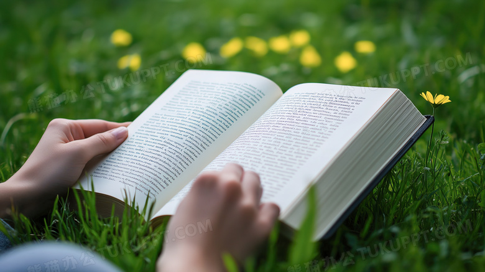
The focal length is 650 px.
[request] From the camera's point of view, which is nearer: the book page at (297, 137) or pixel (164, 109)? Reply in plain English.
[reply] The nearer to the camera, of the book page at (297, 137) and pixel (164, 109), is the book page at (297, 137).
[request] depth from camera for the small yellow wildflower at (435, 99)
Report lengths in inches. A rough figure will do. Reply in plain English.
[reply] The distance from the camera to the small yellow wildflower at (435, 99) comes out to 27 inches.
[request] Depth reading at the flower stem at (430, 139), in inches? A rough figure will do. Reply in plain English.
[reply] The flower stem at (430, 139) lies at roughly 27 inches from the camera.
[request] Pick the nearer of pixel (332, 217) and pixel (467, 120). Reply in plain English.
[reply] Of pixel (332, 217) and pixel (467, 120), the one in front from the camera's view is pixel (332, 217).
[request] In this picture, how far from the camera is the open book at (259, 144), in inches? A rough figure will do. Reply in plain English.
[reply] The open book at (259, 144) has a depth from the camera of 26 inches.
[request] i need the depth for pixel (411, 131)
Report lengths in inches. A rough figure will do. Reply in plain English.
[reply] The depth at pixel (411, 131) is 26 inches.
